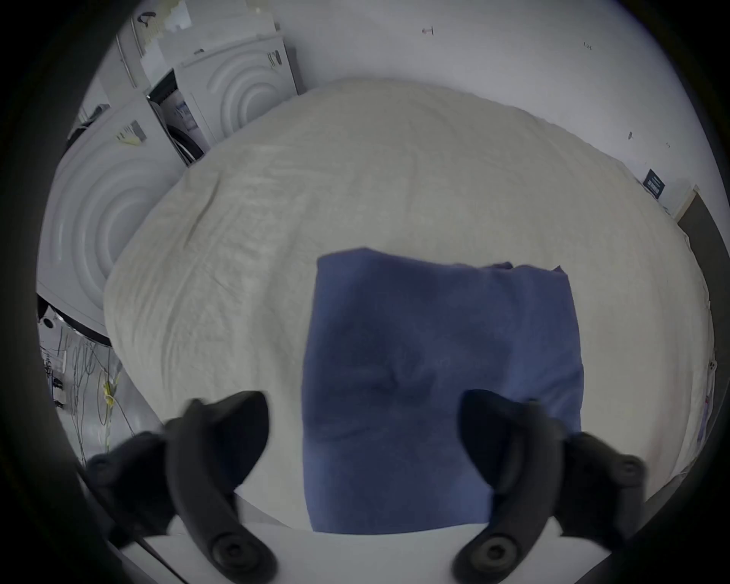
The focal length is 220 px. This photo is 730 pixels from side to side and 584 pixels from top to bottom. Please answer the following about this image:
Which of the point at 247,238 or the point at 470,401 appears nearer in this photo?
the point at 470,401

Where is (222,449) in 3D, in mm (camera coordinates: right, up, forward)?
(-48, -53, 49)

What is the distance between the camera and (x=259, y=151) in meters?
0.346

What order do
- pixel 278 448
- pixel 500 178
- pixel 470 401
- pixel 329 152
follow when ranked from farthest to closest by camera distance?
1. pixel 329 152
2. pixel 500 178
3. pixel 278 448
4. pixel 470 401

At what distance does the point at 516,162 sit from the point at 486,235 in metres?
0.222

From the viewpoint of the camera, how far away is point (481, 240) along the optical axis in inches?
8.18

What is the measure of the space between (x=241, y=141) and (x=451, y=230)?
540mm

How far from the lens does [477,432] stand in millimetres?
73

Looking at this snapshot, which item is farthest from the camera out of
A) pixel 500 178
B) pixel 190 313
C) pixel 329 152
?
pixel 329 152

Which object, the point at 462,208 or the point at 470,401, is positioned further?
the point at 462,208

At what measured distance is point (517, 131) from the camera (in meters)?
0.347

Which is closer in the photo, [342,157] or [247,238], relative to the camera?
[247,238]

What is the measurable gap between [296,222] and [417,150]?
0.221m

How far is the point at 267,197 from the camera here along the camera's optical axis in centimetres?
27.0

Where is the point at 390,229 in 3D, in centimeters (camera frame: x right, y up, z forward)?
(2.7, 6.8, 22.2)

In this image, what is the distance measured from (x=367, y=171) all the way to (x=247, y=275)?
0.207m

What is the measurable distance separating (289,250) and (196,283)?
139 millimetres

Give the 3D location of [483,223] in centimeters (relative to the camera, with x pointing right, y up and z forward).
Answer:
(13.6, 8.0, 21.7)

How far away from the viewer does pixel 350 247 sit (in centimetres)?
21.7

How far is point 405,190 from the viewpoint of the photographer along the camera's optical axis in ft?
0.808

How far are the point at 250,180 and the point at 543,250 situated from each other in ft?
1.437

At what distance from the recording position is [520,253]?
198 millimetres

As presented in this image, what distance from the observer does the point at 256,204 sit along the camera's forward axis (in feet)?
0.874
